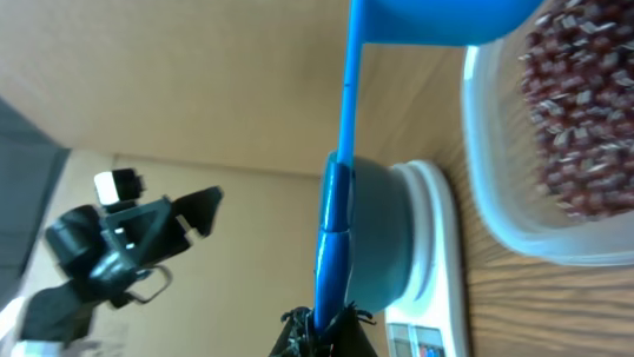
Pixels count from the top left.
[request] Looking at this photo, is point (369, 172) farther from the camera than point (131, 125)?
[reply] No.
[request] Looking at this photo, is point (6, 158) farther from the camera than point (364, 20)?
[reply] Yes.
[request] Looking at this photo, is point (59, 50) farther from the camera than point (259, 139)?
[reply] No.
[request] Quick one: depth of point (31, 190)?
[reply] 3228 mm.
